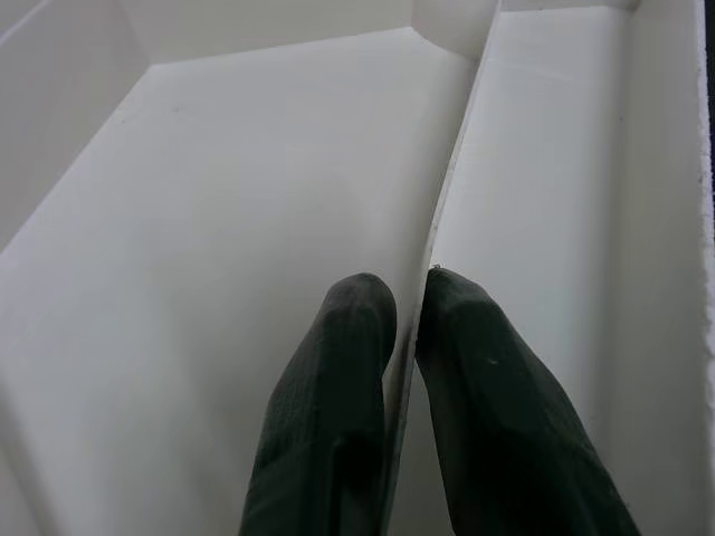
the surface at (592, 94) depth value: 17 centimetres
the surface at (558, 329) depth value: 12 centimetres
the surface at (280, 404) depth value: 7 centimetres
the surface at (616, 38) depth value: 18 centimetres
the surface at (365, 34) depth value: 23 centimetres
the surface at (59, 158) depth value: 24 centimetres
